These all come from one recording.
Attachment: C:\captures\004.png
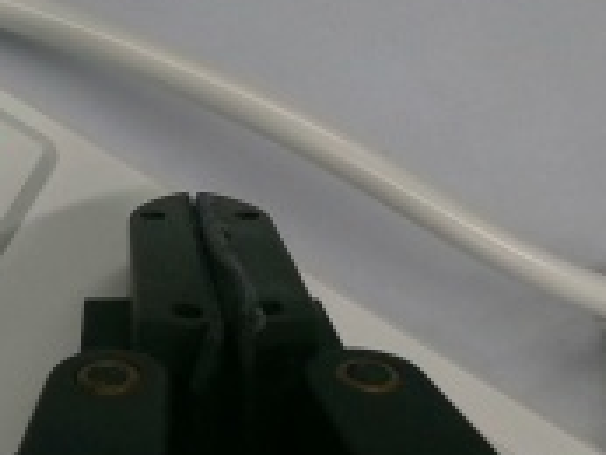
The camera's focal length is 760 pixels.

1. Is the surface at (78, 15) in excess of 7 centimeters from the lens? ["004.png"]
yes
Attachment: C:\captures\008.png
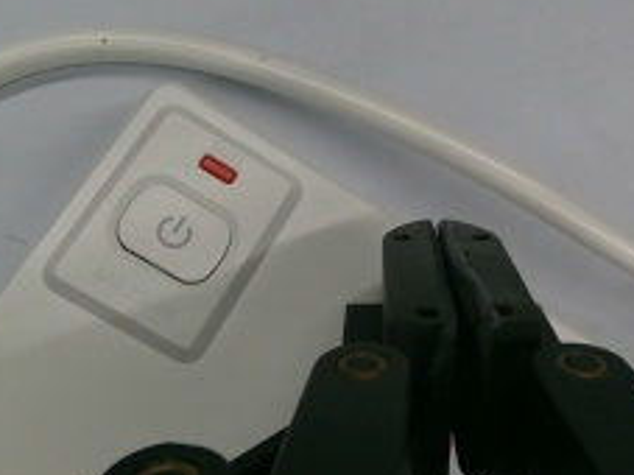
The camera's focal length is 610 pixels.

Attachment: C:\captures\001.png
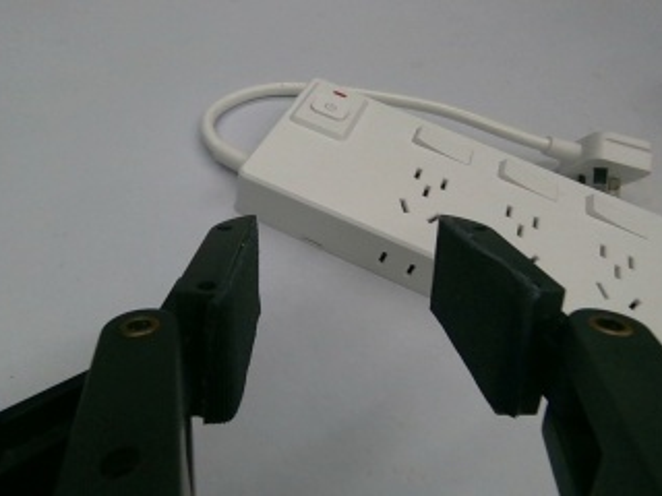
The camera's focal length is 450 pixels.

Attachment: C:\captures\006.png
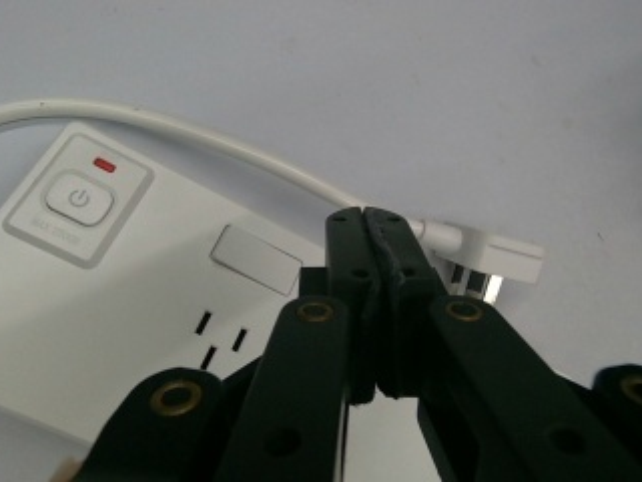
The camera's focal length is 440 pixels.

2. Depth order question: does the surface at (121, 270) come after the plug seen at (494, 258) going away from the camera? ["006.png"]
no
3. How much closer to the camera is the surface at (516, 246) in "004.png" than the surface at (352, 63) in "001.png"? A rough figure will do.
16 centimeters
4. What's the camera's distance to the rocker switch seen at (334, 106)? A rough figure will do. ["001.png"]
22 centimeters
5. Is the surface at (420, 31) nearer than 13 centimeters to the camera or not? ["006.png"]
no
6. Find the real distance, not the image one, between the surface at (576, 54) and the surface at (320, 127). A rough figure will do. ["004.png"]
8 centimeters
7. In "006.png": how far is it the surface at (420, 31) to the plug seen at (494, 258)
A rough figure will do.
14 centimeters
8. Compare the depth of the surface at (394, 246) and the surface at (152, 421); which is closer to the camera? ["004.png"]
the surface at (152, 421)
